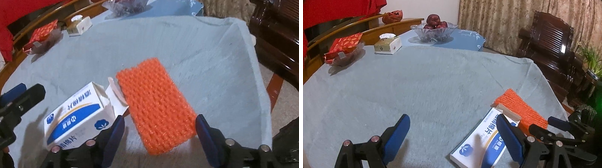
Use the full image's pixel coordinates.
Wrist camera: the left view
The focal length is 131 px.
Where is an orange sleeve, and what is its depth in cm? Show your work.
Position in the image: (158, 105)
Edges: (131, 117), (182, 93)
Apparent size = √((182 - 131)² + (117 - 93)²) = 56 px
True size ≈ 6.5 cm
Depth = focal length · true size / apparent size = 131 · 6.5 / 56 = 15.2 cm
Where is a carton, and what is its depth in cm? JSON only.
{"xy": [79, 118], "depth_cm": 12.3}
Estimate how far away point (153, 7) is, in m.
0.60
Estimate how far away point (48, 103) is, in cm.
19.8
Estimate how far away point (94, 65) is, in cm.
25.8
